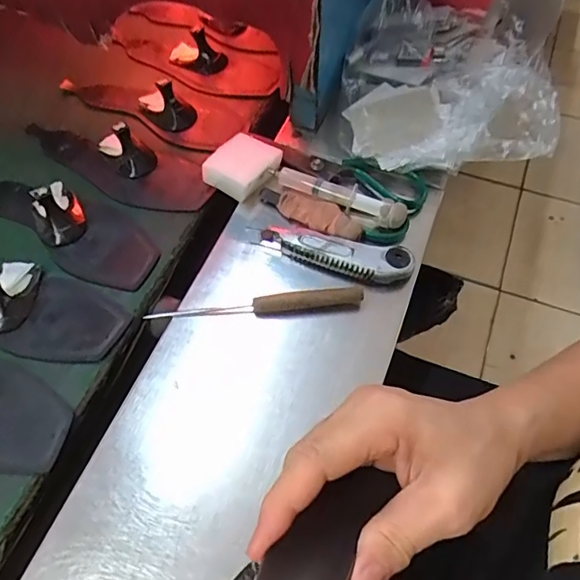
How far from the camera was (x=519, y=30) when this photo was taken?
641 millimetres

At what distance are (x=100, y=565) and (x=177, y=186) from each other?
1.254ft

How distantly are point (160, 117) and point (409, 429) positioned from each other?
54.0 cm

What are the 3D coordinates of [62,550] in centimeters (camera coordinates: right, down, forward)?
(-16.6, 19.0, 37.0)

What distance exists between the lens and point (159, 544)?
36.9 cm

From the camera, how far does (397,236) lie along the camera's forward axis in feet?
1.680

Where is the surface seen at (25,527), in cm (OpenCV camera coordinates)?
(-20.6, 18.5, 39.6)

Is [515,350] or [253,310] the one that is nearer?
[253,310]

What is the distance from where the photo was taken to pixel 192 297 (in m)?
0.487

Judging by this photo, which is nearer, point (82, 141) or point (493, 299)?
point (82, 141)

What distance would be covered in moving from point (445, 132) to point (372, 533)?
1.424 ft

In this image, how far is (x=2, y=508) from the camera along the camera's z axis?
15.81 inches

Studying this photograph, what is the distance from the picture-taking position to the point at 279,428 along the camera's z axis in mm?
410

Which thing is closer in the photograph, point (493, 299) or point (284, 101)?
point (284, 101)

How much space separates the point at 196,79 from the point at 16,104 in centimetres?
23.6

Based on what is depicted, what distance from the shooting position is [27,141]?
0.626 m

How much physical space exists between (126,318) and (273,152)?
23.3cm

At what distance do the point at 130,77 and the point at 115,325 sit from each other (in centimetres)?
42.4

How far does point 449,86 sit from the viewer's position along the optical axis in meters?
0.564

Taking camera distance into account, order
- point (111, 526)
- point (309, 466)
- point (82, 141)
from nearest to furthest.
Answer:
point (309, 466), point (111, 526), point (82, 141)

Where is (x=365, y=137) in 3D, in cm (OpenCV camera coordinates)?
(8.1, -16.6, 54.8)

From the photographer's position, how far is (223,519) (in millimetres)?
377

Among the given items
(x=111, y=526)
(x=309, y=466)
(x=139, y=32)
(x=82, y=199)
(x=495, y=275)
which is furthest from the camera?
(x=495, y=275)
